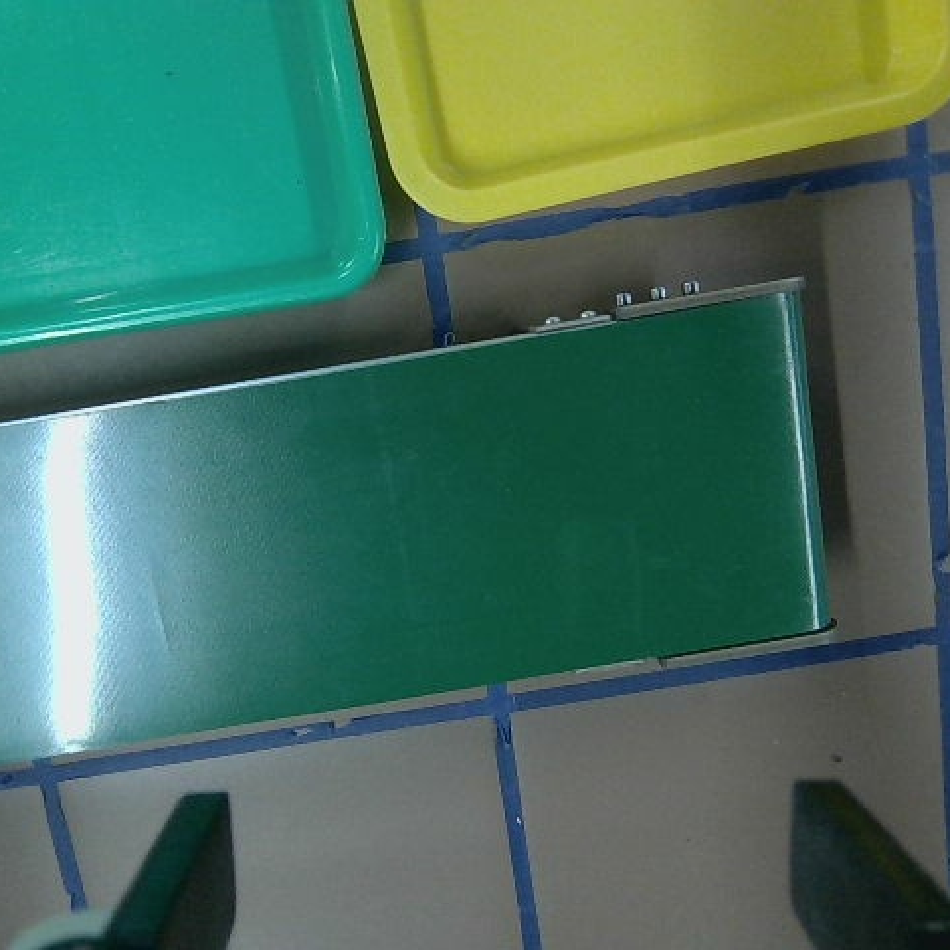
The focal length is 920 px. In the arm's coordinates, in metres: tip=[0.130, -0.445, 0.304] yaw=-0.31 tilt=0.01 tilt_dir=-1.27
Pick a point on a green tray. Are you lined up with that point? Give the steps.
Green tray: pixel (40, 169)
Spot straight below the gripper: (463, 543)
Error right in the picture ≈ -0.193 m
Error up in the picture ≈ 0.172 m
Picture right, in the arm's axes = (cos(yaw), sin(yaw)) = (cos(-0.31), sin(-0.31)) = (0.952, -0.305)
Picture up, in the arm's axes = (-sin(yaw), cos(yaw)) = (0.305, 0.952)
Move = error right × picture right + error up × picture up = -0.193 × (0.952, -0.305) + 0.172 × (0.305, 0.952) = (-0.131, 0.223) m
Target = tip + move = (0.130, -0.445) + (-0.131, 0.223) = (-0.001, -0.222) m
Distance to move = √((-0.131)² + 0.223²) = 0.259 m
Lined up (within 0.02 m)? 0.259 ≥ 0.02, so no
